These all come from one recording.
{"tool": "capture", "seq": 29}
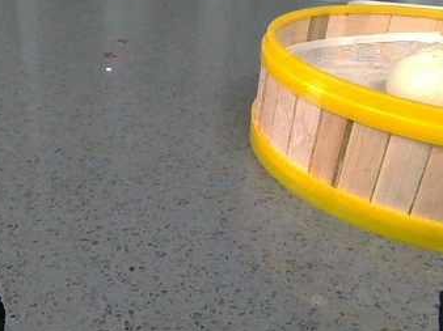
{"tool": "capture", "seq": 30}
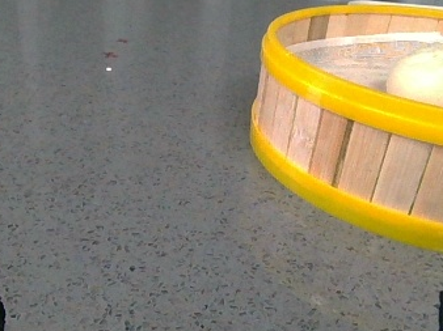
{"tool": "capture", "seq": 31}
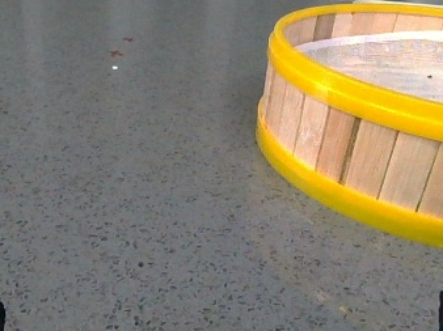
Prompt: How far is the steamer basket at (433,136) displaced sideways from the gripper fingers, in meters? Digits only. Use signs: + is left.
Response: -0.102

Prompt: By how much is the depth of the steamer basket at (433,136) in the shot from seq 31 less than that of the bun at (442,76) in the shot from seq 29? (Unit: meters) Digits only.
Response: 0.075

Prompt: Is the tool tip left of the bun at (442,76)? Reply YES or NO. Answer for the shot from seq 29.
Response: YES.

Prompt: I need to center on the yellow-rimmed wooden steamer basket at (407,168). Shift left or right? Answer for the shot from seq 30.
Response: right

